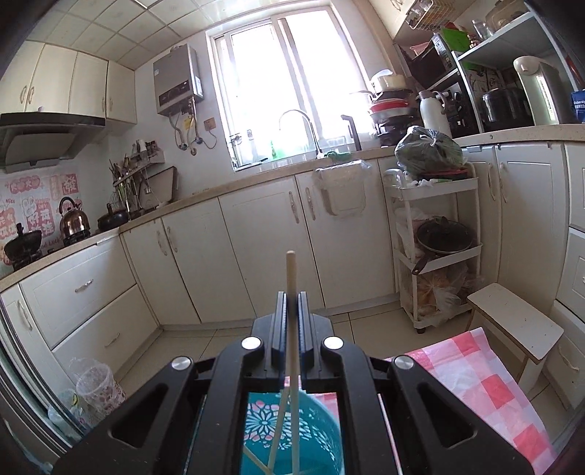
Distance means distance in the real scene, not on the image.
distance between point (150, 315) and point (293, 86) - 1.85 m
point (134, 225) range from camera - 1.07 m
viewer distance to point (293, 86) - 1.32 m
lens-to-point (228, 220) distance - 1.01 m
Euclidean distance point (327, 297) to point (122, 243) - 1.25 m
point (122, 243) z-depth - 1.09 m
